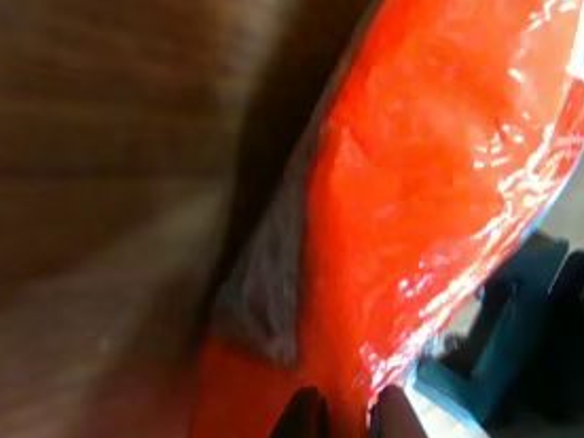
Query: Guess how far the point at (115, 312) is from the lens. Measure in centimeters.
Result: Maybe 11.7 centimeters.
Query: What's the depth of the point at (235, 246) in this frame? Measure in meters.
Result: Around 0.136 meters.
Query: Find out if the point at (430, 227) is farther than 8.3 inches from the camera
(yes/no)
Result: No
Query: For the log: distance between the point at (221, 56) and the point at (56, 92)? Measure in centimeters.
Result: The distance is about 2.8 centimeters.
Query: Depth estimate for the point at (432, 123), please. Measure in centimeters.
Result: It's 9.2 centimeters away.
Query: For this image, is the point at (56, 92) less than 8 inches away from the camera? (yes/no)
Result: Yes
